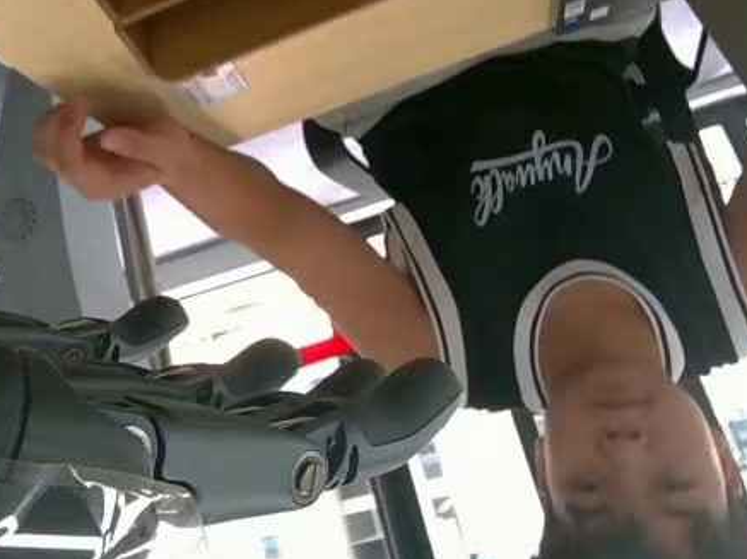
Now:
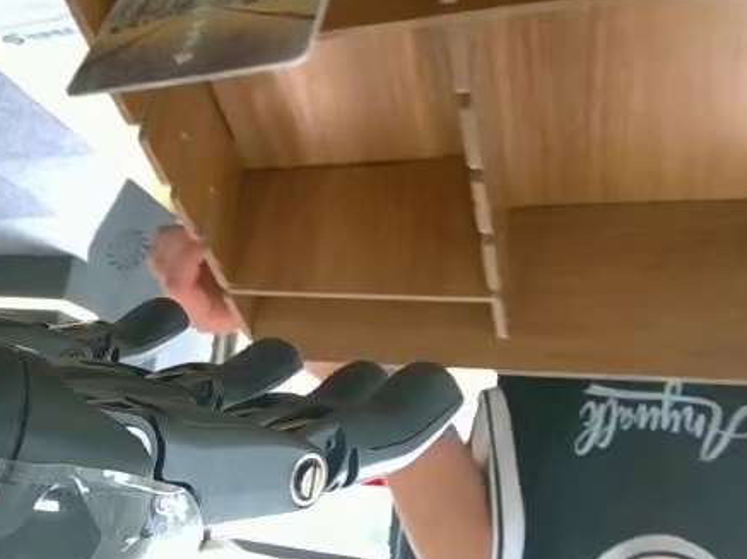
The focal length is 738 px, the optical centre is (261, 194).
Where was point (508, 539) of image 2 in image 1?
[445, 321]
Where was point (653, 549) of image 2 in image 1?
[562, 277]
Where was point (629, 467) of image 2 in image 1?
[523, 219]
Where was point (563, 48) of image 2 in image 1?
out of view
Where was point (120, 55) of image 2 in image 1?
out of view
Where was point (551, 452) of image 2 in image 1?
[457, 234]
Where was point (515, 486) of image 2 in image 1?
[436, 272]
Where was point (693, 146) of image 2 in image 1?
out of view
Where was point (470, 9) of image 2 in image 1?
out of view
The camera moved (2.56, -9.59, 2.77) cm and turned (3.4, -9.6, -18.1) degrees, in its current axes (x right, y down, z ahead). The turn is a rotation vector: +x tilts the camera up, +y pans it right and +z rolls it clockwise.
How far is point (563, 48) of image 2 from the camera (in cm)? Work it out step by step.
Same point in image 1: out of view, so can't triangulate
Estimated depth ~ 22.5 cm
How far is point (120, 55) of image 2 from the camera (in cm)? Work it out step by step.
Same point in image 1: out of view, so can't triangulate
Estimated depth ~ 15.6 cm
